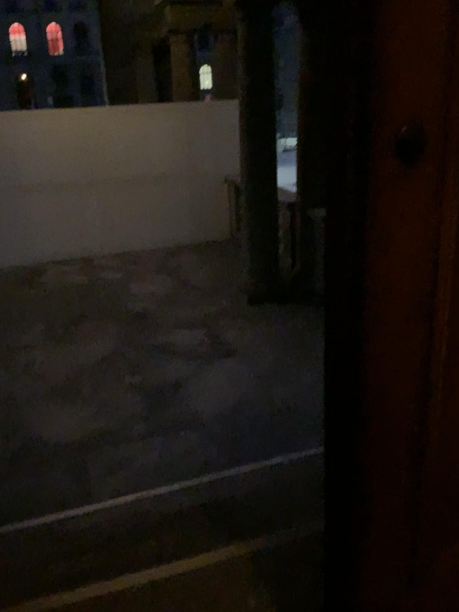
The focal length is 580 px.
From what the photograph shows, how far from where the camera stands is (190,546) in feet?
7.20

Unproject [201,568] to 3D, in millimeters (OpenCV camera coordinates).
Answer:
(-95, 890, 1995)

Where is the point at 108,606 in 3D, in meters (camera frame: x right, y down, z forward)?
(-0.38, 0.94, 1.84)

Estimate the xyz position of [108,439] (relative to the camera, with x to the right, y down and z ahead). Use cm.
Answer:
(-86, 95, 415)

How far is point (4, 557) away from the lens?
249 cm

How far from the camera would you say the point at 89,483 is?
3.66m

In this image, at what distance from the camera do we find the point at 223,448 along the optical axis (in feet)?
13.0

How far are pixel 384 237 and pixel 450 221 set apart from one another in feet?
0.46

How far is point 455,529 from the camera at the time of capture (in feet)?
4.62

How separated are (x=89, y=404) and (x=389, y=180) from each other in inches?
158

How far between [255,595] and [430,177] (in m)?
1.44

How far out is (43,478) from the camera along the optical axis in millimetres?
3757

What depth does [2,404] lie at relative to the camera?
185 inches

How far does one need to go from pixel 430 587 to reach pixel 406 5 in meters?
1.30

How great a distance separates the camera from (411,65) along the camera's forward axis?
97 centimetres

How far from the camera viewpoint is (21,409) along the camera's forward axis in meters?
4.62

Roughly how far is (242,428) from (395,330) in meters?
3.15
